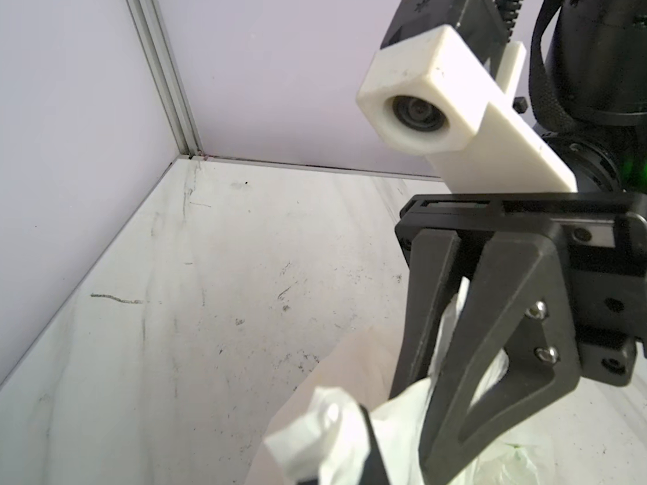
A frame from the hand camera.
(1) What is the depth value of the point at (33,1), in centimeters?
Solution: 43.0 cm or so.
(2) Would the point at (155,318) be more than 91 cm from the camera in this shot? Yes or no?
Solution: no
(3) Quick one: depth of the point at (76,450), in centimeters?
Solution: Depth: 39.9 cm.
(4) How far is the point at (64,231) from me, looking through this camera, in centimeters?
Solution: Depth: 51.8 cm.
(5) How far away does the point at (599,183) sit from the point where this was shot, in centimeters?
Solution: The point at (599,183) sits about 17.1 cm away.
